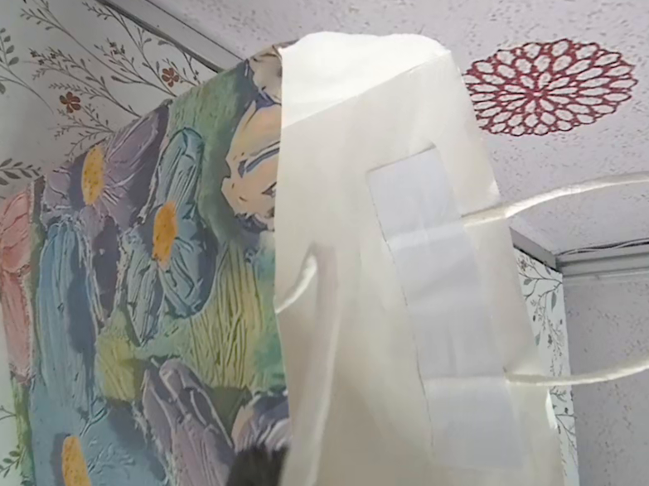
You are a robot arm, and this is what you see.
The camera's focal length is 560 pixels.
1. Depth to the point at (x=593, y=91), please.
55.3 centimetres
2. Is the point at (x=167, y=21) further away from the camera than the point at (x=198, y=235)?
yep
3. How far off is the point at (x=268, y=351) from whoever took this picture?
14.3 centimetres
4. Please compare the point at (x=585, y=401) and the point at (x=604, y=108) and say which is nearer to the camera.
the point at (x=604, y=108)
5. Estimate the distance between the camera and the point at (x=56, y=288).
26.1 centimetres
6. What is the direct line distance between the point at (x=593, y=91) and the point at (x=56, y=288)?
51.1 centimetres
